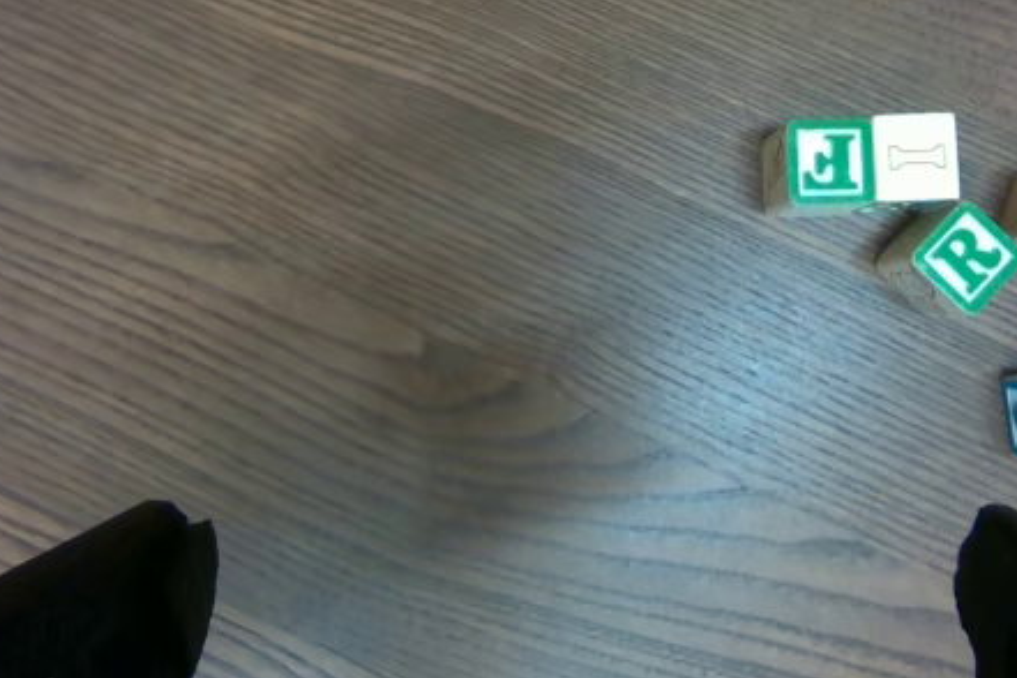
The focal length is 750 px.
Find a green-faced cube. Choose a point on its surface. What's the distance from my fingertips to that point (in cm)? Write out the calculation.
Where the fingertips would meet: at (549, 547), depth ≈ 9.5 cm
Green-faced cube: at (953, 259), depth ≈ 25.5 cm
Forward = object depth - fingertip depth = 25.5 - 9.5 = 16.0 cm
Right of the fingertips ≈ 13.7 cm
Down from the fingertips ≈ -4.2 cm
Total distance = √(forward² + right² + down²) = √(16.0² + 13.7² + (-4.2)²) = 21.5 cm
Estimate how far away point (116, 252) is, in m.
0.284
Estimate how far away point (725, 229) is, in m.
0.286
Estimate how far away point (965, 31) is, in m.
0.290
